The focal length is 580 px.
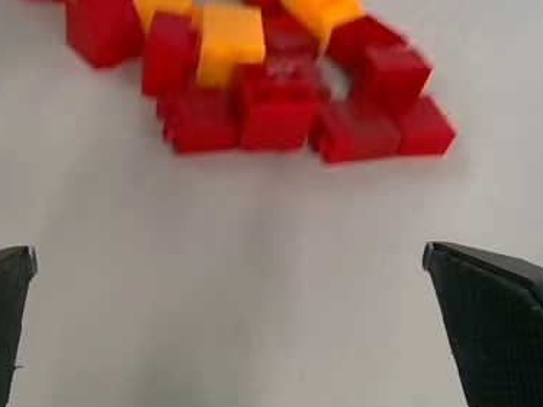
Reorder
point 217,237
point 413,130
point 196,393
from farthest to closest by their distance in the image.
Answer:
point 413,130
point 217,237
point 196,393

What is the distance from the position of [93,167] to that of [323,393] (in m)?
0.130

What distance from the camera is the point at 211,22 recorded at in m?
0.280

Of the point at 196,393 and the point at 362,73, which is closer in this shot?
the point at 196,393

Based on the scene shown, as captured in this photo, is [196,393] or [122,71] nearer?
[196,393]

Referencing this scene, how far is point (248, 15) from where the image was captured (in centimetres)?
29.0

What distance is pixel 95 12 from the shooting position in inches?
10.72

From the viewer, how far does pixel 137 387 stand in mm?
178

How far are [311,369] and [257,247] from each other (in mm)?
54

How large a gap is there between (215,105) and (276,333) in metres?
0.113

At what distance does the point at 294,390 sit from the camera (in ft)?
0.624

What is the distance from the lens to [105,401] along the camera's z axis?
172mm

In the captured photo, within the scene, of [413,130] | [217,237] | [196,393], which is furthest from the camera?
[413,130]

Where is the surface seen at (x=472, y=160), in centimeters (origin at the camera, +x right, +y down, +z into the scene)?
(9.6, -2.1, 29.0)

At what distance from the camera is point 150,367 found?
0.185 meters

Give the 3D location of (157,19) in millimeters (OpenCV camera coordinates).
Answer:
(-54, -87, 272)

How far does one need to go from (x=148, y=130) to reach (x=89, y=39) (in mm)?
59

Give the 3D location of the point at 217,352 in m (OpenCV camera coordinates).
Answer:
(-0.019, 0.051, 0.194)

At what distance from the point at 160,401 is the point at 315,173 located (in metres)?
0.128

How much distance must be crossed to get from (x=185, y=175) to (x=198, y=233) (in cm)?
3.2

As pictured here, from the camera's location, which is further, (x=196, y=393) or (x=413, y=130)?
(x=413, y=130)

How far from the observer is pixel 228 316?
0.205 m

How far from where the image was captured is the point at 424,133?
283 millimetres
